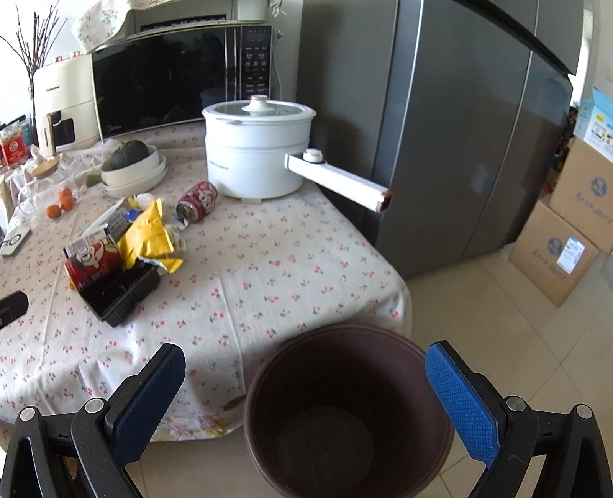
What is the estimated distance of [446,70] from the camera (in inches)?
16.58

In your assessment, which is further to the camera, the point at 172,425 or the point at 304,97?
the point at 304,97

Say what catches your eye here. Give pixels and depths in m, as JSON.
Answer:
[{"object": "red cartoon can", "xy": [94, 261], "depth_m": 0.292}, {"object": "white electric pot", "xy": [256, 153], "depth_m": 0.461}, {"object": "grey fridge", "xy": [459, 134], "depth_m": 0.538}, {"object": "black plastic tray", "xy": [118, 293], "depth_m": 0.312}, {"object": "brown bin", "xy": [345, 410], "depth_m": 0.478}, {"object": "yellow wrapper", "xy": [149, 232], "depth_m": 0.321}]

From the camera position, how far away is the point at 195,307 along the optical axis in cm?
32.8

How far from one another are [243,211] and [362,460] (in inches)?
21.24

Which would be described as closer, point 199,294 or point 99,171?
point 199,294

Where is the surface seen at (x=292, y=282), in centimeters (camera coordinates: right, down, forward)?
(-1.8, 4.0, 37.0)

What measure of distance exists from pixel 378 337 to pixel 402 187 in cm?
35.6

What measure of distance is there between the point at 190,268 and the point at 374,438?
0.463 m

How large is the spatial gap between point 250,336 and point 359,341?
164 millimetres

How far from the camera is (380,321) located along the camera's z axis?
1.258ft

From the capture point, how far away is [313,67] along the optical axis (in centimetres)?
69.9

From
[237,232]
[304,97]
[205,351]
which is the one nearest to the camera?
[205,351]

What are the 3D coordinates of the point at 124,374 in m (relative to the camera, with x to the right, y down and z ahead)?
(-0.231, 0.153, 0.257)

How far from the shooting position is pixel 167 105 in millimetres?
546

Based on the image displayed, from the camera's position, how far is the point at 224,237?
431 mm

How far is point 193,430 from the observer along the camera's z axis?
1.072ft

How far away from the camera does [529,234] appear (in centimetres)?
80.3
